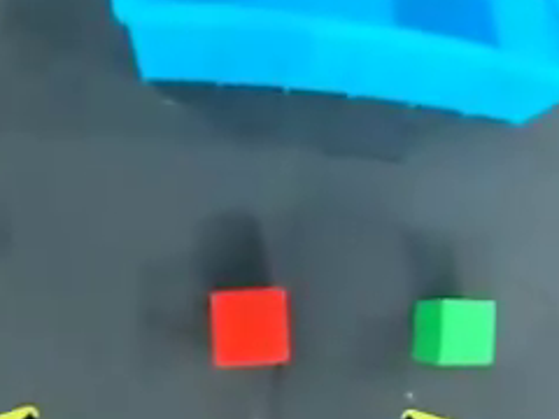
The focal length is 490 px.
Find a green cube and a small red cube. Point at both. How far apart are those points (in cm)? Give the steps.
Green cube: at (455, 331), depth: about 20.2 cm
Small red cube: at (252, 320), depth: about 19.8 cm
Offset across the image: about 9.4 cm
Depth offset = 20.2 - 19.8 = 0.4 cm
Straight-line distance = sqrt(offset across the image^2 + depth offset^2) = sqrt(9.4^2 + 0.4^2) = 9.4 cm
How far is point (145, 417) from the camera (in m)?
0.216
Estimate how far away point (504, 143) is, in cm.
24.8
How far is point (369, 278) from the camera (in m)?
0.232
